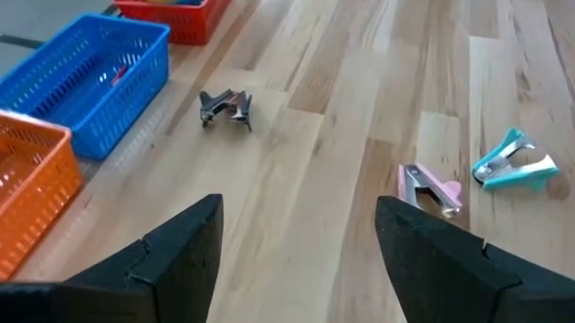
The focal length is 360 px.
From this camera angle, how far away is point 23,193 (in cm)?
24.2

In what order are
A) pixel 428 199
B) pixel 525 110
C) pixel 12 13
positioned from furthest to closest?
1. pixel 12 13
2. pixel 525 110
3. pixel 428 199

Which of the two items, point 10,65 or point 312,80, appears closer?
point 312,80

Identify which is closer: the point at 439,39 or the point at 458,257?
the point at 458,257

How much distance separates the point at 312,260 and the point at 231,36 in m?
0.302

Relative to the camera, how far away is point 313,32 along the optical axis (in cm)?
44.2

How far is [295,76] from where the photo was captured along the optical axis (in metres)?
0.392

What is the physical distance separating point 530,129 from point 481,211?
11.0 cm

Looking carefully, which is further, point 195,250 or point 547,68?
point 547,68

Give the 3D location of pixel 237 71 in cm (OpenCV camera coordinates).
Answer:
(-5.6, -10.0, 40.0)

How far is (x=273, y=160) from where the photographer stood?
322 millimetres

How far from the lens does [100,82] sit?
388 millimetres

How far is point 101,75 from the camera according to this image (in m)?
0.395

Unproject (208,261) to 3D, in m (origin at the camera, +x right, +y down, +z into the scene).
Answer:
(-0.019, 0.024, 0.088)

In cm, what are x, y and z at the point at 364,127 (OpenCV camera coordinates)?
(7.2, -3.2, 34.5)

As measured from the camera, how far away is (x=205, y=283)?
87 mm

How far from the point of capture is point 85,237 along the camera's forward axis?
10.93 inches

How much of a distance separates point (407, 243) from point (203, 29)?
1.272 ft

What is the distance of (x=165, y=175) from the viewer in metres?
0.314

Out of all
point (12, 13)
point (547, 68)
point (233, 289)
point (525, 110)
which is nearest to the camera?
point (233, 289)

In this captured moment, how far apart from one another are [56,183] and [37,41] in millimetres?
2236

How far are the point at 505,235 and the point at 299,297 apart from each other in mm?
160

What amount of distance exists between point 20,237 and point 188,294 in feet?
0.820
